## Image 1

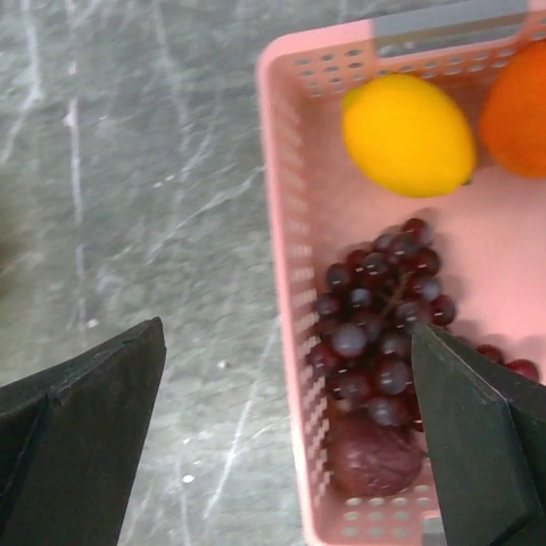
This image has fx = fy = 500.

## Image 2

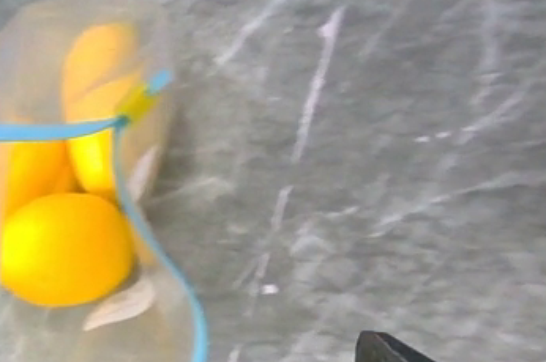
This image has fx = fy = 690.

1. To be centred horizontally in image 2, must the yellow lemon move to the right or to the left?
right
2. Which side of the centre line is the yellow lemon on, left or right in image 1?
right
